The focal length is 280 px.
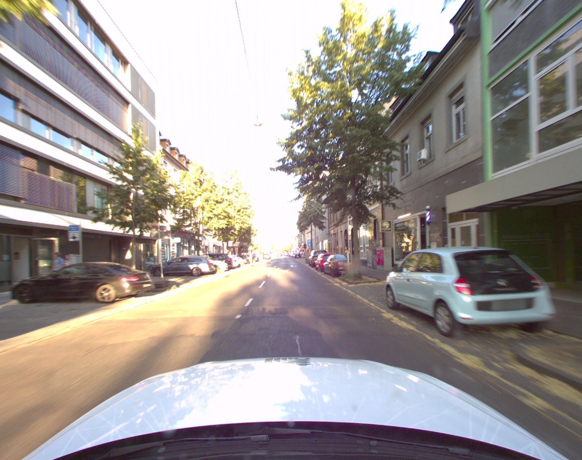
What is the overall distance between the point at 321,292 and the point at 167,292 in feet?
22.3

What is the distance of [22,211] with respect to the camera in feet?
41.6

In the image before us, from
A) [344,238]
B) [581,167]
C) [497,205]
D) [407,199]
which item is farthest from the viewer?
[344,238]

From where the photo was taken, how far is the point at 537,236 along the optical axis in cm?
931

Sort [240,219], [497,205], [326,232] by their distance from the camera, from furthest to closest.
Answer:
[326,232] → [240,219] → [497,205]

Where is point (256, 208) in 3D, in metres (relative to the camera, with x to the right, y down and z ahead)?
(-4.17, -2.38, 33.18)

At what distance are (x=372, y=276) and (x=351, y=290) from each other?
3671 mm

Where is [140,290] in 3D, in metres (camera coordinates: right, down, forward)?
(-5.44, 2.17, 9.77)

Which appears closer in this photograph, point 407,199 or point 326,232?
point 407,199

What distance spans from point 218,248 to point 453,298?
4852 centimetres

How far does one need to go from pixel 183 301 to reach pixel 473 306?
8314 millimetres

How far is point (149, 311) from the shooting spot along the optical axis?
7773 mm

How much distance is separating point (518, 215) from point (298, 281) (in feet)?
32.0

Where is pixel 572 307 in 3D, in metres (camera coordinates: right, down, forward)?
(6.21, 1.70, 6.25)

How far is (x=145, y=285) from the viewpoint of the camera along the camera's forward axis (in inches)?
398

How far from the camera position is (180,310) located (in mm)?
7575

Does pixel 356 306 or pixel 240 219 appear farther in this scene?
pixel 240 219

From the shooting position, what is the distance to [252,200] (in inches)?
1411

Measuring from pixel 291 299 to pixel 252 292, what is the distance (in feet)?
7.54

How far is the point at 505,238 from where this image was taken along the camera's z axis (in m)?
9.27

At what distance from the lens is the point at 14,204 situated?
12335 millimetres

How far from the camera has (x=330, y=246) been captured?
138ft

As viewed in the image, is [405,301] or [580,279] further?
[580,279]
